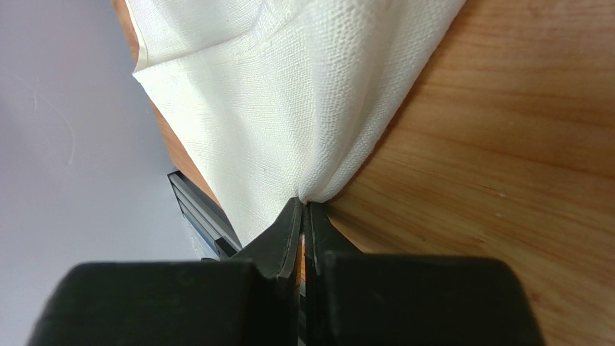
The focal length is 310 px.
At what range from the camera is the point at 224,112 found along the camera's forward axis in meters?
0.194

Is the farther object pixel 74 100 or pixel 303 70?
pixel 74 100

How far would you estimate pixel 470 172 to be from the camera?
0.256 feet

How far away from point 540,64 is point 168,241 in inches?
23.16

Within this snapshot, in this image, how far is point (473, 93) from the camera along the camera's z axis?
0.070 m

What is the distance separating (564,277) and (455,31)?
61mm

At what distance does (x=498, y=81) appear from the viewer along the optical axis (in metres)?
0.065

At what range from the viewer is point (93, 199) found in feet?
1.510

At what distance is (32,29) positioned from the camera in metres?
0.369

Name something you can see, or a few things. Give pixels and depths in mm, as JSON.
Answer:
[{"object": "cloth", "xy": [289, 94], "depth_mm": 125}]

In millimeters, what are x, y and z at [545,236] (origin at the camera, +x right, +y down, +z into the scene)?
(55, 15, 69)

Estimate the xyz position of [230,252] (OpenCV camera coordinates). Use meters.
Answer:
(-0.077, 0.084, 0.325)

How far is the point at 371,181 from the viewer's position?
4.36 inches

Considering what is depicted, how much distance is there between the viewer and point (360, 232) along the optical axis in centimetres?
12.9

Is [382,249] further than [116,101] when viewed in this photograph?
No

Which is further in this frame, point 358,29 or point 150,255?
point 150,255

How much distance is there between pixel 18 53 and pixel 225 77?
1.203ft

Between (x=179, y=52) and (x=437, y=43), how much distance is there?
0.645 feet
